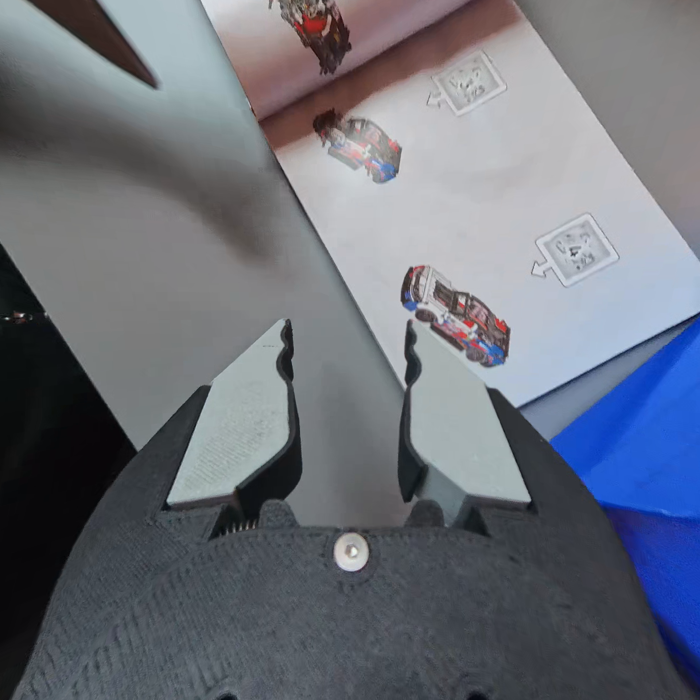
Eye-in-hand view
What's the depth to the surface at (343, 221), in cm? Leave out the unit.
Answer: 20
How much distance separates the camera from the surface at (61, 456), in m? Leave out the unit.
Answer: 0.24
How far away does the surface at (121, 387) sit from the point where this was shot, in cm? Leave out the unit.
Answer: 20
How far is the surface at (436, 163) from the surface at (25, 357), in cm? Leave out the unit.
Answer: 34
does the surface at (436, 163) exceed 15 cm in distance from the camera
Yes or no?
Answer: yes
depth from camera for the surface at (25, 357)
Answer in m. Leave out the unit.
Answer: 0.23
